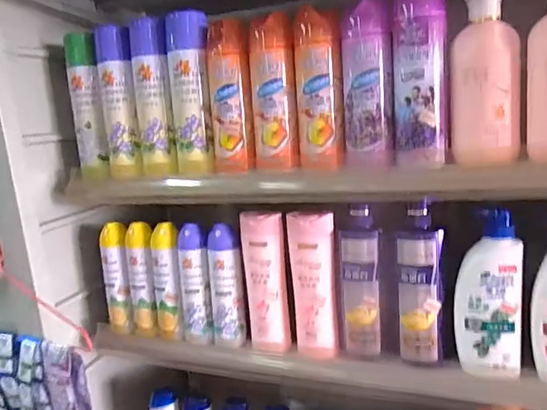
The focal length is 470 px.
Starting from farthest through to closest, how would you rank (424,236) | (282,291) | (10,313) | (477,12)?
(10,313) > (282,291) > (424,236) > (477,12)

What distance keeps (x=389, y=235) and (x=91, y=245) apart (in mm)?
558

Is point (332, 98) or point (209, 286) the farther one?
point (209, 286)

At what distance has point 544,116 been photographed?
534 mm

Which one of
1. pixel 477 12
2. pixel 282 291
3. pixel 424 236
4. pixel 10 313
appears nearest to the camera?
pixel 477 12

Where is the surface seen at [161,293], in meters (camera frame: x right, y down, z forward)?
(-0.187, 0.149, 0.786)

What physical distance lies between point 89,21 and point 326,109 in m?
0.489

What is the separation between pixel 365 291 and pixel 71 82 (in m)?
0.576

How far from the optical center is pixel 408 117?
1.924 feet

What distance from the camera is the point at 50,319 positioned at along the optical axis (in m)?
0.775

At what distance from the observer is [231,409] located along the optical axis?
0.799 meters

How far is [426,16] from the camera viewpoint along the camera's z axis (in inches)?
22.12

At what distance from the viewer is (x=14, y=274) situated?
2.490ft

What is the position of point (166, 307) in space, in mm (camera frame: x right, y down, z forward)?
(-179, 173, 786)

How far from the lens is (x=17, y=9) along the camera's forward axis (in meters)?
0.725

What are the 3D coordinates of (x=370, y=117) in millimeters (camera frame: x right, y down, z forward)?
(123, -111, 600)

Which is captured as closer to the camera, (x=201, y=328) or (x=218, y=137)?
(x=218, y=137)

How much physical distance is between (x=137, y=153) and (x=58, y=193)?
0.189 metres

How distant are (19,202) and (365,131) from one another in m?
0.525

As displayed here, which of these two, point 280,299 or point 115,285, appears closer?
point 280,299

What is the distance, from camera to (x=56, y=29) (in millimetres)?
813

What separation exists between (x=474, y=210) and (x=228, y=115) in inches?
14.17

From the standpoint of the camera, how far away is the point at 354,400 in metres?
0.714
